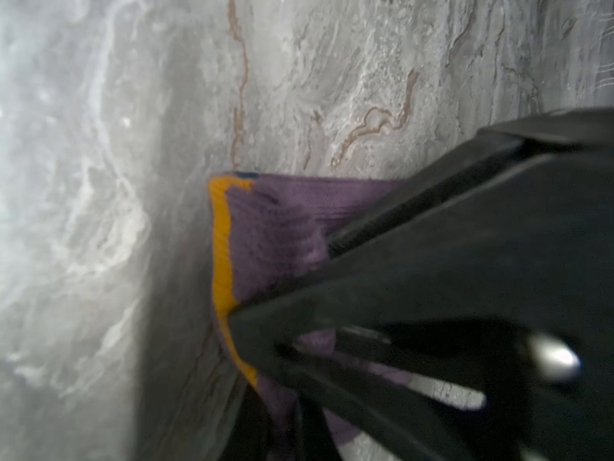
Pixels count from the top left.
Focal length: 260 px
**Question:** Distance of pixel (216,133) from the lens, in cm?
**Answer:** Pixel (216,133) sits about 7.7 cm away.

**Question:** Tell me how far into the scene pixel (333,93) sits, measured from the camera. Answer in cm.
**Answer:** Estimated at 10.5 cm.

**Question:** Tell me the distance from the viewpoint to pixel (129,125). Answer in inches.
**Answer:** 2.5 in, roughly.

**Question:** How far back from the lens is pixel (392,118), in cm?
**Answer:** Roughly 12.9 cm.

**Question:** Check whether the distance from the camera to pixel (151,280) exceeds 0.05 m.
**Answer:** yes

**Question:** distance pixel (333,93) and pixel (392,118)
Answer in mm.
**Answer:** I'd say 39 mm.

